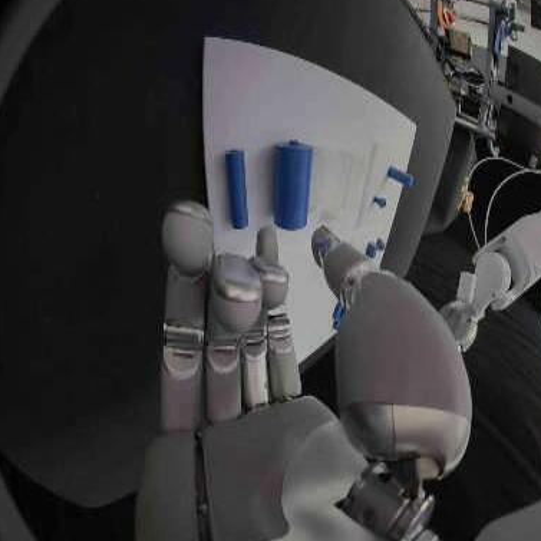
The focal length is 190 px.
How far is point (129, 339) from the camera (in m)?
0.137
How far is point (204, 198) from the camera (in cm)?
13.6
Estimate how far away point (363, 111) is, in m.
0.185
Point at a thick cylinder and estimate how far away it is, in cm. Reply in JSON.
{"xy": [293, 182], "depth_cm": 14.5}
